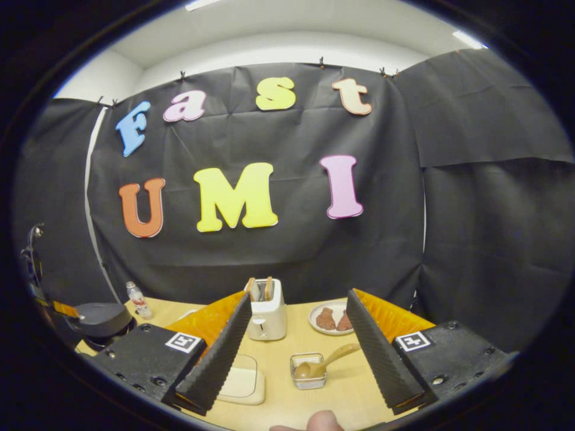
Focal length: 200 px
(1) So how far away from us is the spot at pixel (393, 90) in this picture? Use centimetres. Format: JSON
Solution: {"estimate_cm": 88.0}
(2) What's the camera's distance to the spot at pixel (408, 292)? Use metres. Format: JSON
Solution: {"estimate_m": 0.828}
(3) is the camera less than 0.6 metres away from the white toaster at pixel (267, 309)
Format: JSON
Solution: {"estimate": true}
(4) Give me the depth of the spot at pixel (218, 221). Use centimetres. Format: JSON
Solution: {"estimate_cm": 81.6}
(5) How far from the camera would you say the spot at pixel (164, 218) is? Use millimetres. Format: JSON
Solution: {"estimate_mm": 774}
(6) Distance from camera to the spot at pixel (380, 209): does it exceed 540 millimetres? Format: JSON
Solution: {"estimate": true}
